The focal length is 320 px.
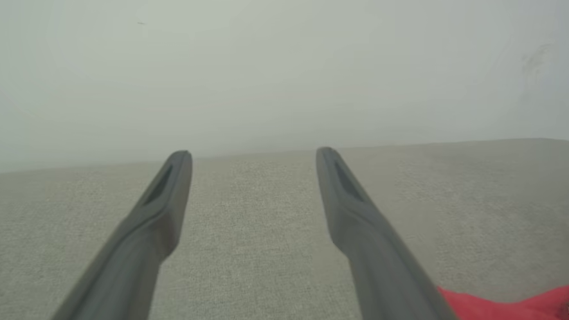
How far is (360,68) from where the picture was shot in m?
0.61

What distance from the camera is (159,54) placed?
501 millimetres

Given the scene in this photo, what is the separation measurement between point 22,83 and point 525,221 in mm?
711

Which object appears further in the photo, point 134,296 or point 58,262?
point 58,262

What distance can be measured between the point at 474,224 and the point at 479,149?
8.67 inches

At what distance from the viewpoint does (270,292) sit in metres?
0.25

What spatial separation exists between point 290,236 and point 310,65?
373mm

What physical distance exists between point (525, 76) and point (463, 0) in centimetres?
27.2

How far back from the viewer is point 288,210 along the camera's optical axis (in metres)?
0.33

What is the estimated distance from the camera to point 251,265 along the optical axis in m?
0.27

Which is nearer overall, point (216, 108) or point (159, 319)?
point (159, 319)

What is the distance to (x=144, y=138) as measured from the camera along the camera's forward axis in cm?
56.7

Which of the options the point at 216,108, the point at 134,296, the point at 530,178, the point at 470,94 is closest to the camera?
the point at 134,296

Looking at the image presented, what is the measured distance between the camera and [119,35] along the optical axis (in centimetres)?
47.2

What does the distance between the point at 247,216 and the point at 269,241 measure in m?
0.04

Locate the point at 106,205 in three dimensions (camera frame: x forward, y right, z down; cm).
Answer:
(32.7, -18.7, 4.8)

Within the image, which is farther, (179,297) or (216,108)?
(216,108)

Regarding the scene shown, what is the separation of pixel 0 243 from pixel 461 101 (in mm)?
813

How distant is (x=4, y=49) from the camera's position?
1.449ft

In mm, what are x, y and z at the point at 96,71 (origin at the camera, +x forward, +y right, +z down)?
(490, -306, -145)

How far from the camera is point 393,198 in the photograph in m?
0.36

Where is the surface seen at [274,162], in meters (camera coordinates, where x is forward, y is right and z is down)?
(0.425, -0.013, 0.003)

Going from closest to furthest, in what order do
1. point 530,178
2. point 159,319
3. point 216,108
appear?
point 159,319
point 530,178
point 216,108
